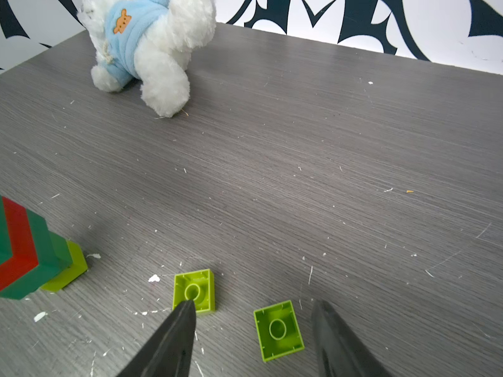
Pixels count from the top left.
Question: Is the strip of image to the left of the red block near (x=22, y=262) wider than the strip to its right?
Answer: No

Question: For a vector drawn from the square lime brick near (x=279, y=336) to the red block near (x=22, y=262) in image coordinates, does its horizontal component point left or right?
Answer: Left

